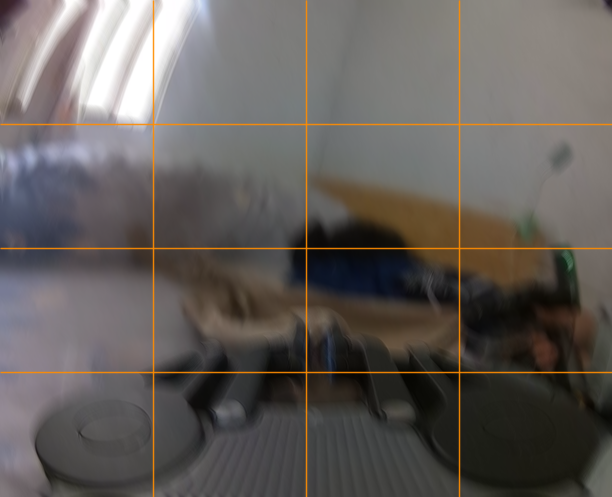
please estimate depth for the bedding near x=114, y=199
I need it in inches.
23.0 in
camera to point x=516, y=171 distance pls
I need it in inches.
35.1 in
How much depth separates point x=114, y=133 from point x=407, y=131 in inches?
11.6 in
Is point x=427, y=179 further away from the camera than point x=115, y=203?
Yes
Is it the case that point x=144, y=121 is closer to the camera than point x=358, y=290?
No
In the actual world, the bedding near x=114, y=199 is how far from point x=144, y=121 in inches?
31.0 in
